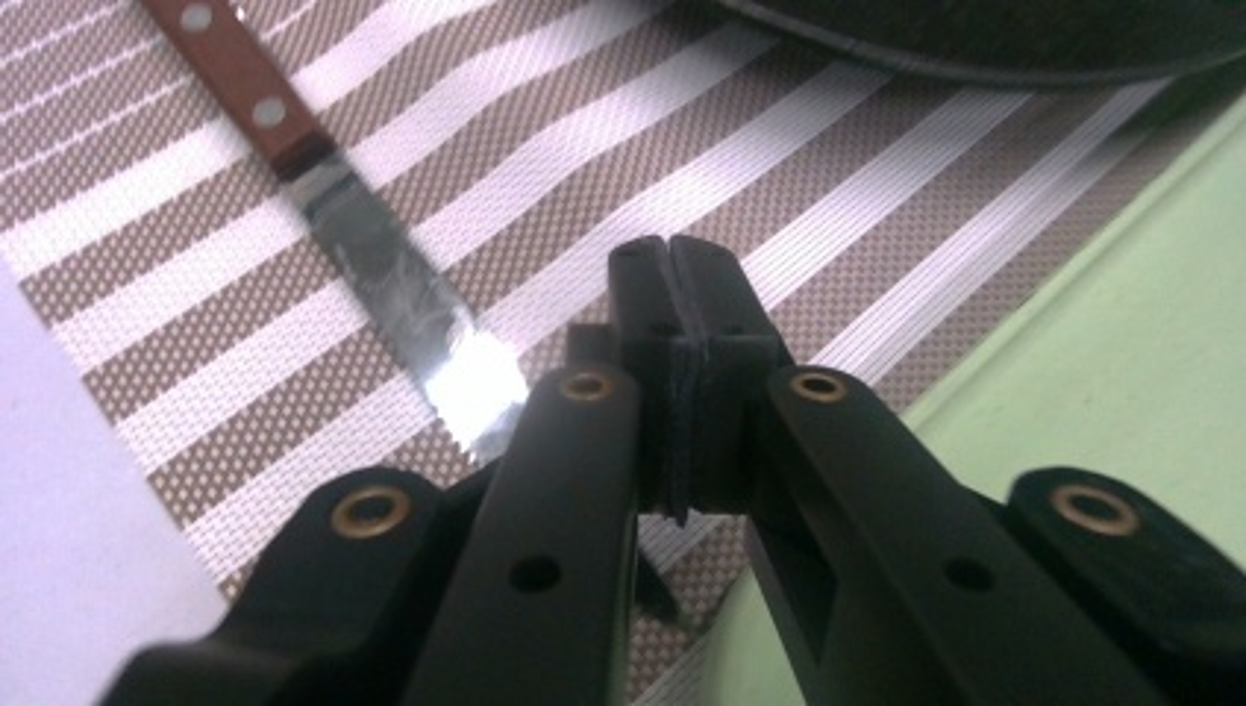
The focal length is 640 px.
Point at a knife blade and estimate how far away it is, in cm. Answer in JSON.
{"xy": [365, 272], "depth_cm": 11.9}
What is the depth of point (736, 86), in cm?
13.5
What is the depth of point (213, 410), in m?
0.110
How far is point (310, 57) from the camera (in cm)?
13.2
